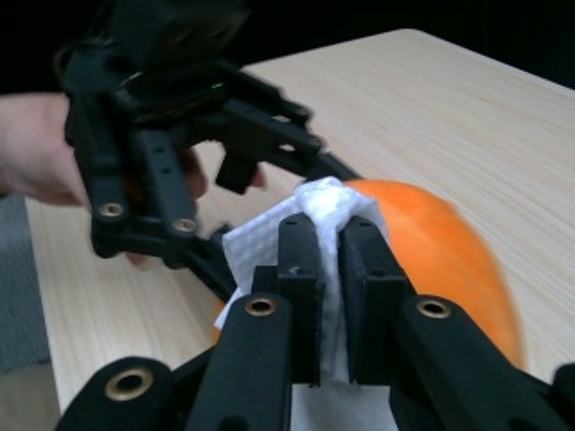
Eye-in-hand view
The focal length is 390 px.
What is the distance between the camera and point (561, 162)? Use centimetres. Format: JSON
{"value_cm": 36.7}
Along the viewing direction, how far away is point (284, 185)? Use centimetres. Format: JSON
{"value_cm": 34.9}
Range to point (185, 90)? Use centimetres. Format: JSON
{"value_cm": 16.5}
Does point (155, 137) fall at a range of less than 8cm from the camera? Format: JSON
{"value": false}
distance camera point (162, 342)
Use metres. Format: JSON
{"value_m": 0.238}
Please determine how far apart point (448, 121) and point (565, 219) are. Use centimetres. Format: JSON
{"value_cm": 16.5}
